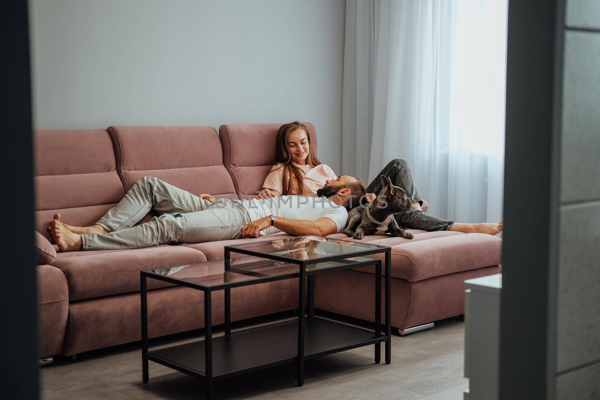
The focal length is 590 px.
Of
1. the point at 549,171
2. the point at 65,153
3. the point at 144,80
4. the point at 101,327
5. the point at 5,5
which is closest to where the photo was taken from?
the point at 5,5

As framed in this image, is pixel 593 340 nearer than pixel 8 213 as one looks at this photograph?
No

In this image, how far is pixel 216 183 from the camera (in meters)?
3.68

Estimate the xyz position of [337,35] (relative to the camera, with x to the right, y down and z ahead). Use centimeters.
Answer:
(32, -142, 503)

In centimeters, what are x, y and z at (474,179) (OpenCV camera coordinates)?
(128, -15, 429)

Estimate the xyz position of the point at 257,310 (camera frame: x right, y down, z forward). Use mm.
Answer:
(-229, 587, 3119)

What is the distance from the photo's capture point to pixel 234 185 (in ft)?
12.5

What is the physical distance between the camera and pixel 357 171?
5.04 m

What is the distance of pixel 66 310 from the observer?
2502 mm

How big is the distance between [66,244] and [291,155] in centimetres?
163

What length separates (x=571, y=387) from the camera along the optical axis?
3.37 ft

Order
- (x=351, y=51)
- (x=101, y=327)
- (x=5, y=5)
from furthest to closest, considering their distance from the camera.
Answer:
(x=351, y=51), (x=101, y=327), (x=5, y=5)

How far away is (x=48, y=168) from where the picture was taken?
3158 mm

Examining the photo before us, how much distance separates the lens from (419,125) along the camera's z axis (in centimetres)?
460

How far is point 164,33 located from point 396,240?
7.01 feet

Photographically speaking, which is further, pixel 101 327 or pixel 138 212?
pixel 138 212

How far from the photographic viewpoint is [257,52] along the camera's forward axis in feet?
14.7

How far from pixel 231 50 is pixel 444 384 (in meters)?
2.94

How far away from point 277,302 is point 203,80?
1.84m

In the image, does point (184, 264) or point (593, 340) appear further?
point (184, 264)

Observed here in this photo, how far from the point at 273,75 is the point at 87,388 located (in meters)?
2.95

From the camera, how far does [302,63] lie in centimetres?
480

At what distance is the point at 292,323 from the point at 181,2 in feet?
8.13
